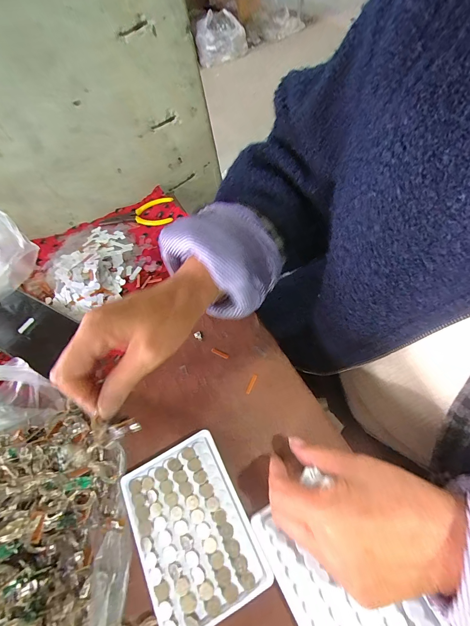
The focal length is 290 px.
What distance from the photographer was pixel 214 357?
34.4 centimetres

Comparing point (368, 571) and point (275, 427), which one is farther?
point (275, 427)

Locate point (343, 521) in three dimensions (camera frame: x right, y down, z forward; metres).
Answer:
(0.072, 0.138, 0.191)

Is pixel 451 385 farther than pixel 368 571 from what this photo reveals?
Yes

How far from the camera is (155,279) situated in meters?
0.41

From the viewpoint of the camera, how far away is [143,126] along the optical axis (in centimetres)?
42.9

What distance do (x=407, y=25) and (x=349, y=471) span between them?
28.3 cm

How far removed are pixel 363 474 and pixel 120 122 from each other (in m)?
0.51

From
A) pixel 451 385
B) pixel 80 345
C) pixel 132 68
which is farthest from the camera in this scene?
pixel 132 68

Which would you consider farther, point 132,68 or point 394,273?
point 132,68

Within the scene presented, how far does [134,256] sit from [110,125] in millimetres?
183

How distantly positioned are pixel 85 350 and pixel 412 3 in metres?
0.29

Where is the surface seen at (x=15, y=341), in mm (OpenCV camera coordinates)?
(-330, 43, 436)

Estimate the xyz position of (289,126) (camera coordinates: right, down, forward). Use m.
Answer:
(0.054, -0.184, 0.285)

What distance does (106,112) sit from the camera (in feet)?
1.29

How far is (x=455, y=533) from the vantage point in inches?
7.03

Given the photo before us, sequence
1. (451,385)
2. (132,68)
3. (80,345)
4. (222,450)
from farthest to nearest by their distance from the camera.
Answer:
(132,68), (222,450), (451,385), (80,345)

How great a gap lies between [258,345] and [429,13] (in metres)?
0.28

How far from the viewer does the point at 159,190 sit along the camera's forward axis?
499 millimetres

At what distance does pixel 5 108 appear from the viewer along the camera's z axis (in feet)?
1.12

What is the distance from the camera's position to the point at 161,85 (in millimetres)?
409

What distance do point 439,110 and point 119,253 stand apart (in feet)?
1.30

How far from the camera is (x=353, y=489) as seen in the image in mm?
205
